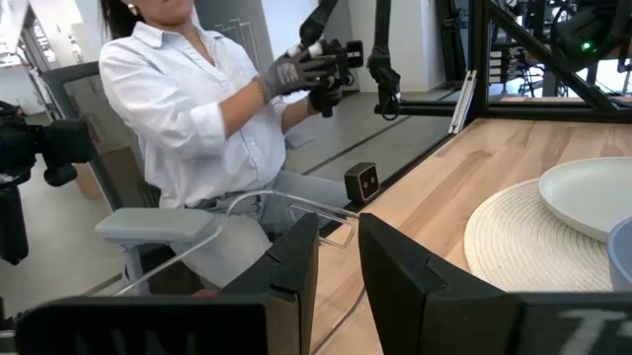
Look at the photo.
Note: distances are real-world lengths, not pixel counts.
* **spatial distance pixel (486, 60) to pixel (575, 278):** 56.9 centimetres
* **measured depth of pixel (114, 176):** 72.1 centimetres
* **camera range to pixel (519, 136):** 62.3 centimetres
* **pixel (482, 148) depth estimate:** 60.3 centimetres
